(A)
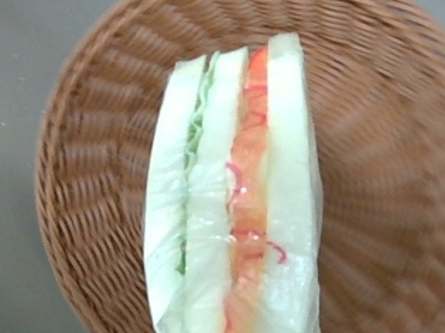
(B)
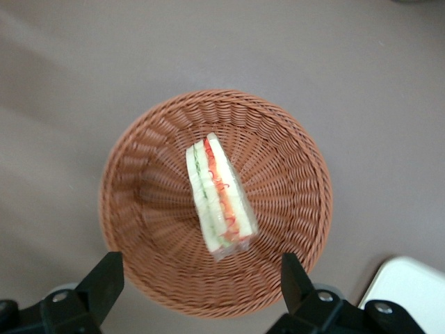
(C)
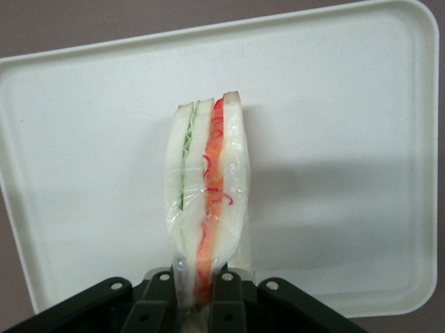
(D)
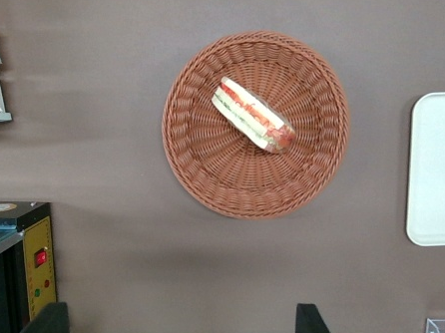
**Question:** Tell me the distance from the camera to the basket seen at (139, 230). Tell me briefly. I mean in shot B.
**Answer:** 37.5 centimeters or so.

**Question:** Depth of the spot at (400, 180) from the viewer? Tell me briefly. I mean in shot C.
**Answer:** Roughly 23.2 centimeters.

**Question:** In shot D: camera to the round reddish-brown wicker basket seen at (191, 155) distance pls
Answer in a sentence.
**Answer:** I'd say 65.7 centimeters.

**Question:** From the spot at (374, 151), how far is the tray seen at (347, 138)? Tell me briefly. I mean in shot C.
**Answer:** approx 2.5 centimeters

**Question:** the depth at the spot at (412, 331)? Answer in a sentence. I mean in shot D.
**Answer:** That's 71.4 centimeters.

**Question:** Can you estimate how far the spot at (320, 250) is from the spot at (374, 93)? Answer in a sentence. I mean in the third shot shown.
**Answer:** My estimate is 14.4 centimeters.

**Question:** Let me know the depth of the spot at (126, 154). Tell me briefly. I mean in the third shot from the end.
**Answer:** Somewhere near 33.7 centimeters.

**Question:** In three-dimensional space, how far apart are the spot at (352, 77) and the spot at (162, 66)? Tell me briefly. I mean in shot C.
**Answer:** Best guess: 16.0 centimeters.

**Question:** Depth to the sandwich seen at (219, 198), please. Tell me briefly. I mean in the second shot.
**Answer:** Maybe 28.5 centimeters.

